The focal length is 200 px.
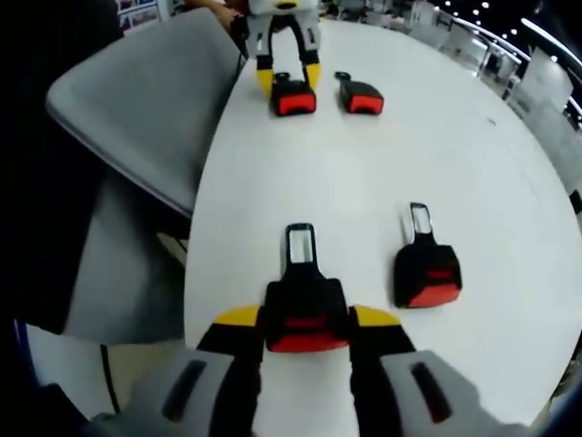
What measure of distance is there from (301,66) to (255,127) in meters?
0.23

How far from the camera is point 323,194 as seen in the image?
6.87 inches

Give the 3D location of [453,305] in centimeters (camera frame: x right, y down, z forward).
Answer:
(13.7, 7.5, 11.9)

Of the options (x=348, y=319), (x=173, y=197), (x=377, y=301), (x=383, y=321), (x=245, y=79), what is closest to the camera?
(x=383, y=321)

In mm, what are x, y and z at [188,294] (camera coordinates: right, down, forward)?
(-81, 59, 136)

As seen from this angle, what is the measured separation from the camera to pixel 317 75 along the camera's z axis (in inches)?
8.78

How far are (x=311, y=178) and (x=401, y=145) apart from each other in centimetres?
12.7

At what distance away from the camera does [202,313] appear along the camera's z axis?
0.13 meters

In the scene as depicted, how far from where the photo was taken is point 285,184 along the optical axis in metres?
0.18

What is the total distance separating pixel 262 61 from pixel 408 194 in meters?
0.24

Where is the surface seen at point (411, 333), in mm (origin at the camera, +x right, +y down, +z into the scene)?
(89, 87, 114)

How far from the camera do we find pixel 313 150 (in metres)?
0.20

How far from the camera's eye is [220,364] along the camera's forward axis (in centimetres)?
5.3

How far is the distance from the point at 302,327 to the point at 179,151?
0.658 ft

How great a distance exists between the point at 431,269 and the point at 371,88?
0.797 feet

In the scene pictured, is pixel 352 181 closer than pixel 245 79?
Yes

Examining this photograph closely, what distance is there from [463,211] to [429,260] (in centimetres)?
11.1

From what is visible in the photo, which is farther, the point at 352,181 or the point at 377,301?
the point at 352,181

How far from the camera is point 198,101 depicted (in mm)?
232

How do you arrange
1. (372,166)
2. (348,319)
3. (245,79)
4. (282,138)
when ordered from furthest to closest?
(245,79)
(282,138)
(372,166)
(348,319)

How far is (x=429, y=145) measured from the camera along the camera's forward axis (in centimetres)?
20.8

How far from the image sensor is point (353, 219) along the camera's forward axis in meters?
0.16

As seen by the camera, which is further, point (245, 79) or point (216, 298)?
point (245, 79)
